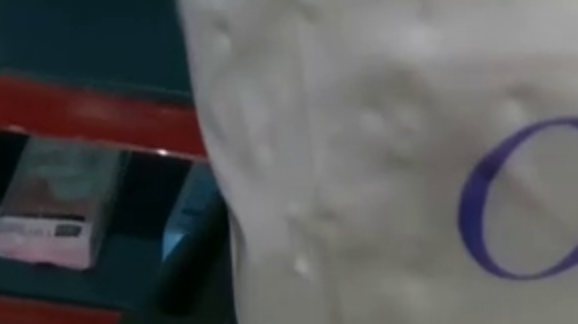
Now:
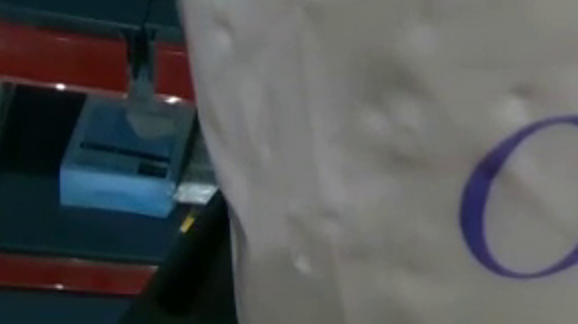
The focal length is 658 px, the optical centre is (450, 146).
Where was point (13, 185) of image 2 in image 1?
[122, 246]
